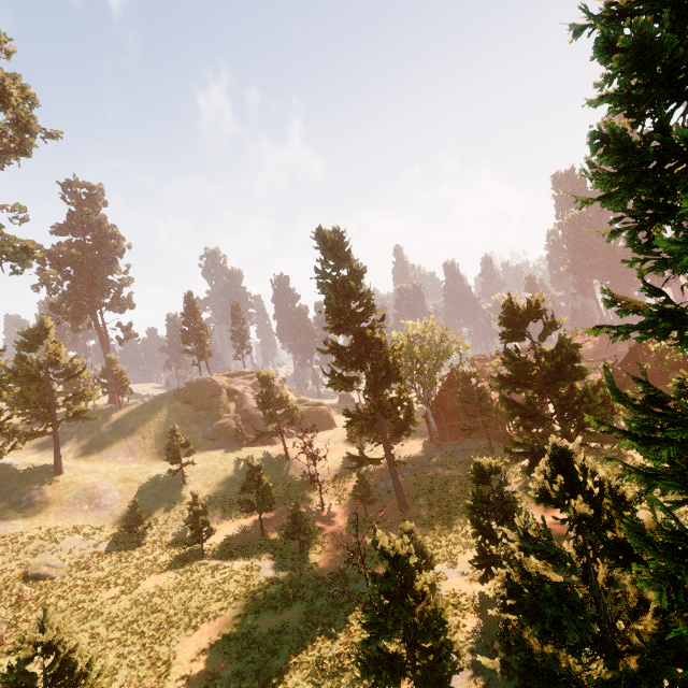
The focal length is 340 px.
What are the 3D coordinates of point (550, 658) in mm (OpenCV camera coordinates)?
(4319, 6563, 7180)

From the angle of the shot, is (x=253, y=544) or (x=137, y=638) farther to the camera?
(x=253, y=544)

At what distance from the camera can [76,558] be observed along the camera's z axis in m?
24.8

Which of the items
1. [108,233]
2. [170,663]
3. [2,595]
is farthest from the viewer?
[108,233]

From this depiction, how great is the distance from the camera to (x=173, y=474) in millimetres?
34844

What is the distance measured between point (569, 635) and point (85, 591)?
26.0 meters

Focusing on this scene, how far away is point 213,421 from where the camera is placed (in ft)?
165

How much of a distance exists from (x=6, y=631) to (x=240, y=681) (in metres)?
13.0

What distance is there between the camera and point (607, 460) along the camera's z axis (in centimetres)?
520

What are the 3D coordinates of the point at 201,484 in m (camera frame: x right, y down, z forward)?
(-15.20, 14.97, 36.72)

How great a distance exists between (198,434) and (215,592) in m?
31.7

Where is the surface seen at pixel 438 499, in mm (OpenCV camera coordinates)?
(7797, 12877, 28516)

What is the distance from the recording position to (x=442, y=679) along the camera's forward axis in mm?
9383

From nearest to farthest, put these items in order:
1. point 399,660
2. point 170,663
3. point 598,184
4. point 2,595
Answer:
point 598,184 → point 399,660 → point 170,663 → point 2,595

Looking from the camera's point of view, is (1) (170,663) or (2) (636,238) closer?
(2) (636,238)

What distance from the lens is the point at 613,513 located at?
5297 millimetres

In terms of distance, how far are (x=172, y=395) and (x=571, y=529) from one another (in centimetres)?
5682

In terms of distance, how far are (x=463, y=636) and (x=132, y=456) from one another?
4418 centimetres

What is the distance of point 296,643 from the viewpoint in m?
15.5

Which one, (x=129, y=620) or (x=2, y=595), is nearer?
(x=129, y=620)

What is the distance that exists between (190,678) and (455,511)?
18865 millimetres

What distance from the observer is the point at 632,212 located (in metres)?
5.47

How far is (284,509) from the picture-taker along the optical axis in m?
32.6
